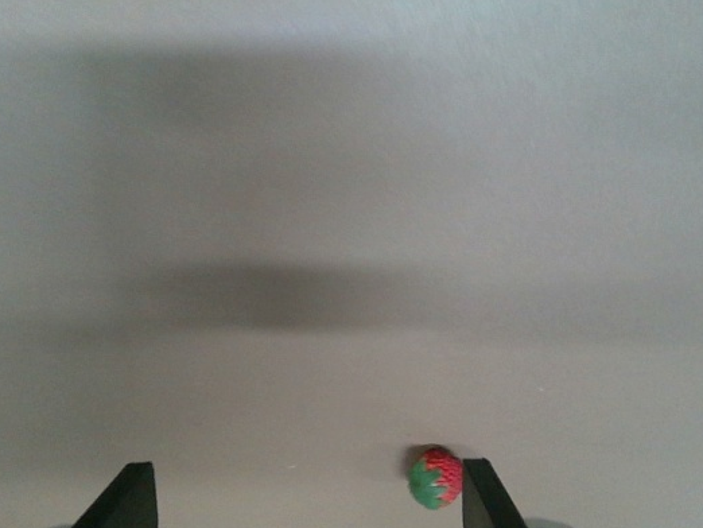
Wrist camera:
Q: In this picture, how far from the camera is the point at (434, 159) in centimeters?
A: approx. 23.4 centimeters
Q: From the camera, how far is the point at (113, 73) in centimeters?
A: approx. 21.8 centimeters
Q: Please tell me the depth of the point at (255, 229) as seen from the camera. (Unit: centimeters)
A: approx. 24.7 centimeters
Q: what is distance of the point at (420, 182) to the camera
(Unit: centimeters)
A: approx. 23.8 centimeters
